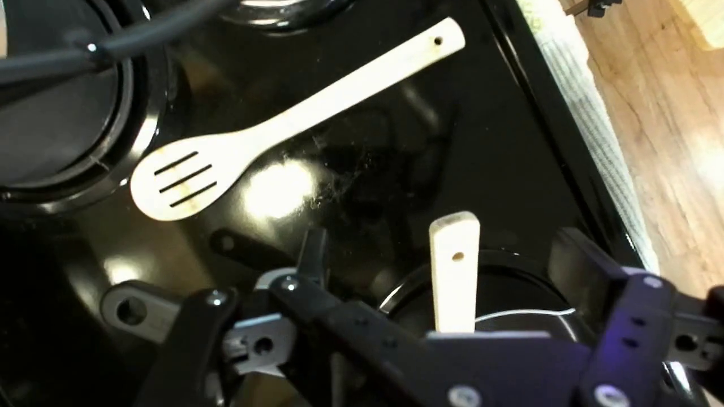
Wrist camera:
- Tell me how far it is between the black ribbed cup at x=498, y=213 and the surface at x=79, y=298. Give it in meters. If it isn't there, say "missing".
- missing
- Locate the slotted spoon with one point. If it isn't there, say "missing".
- x=251, y=141
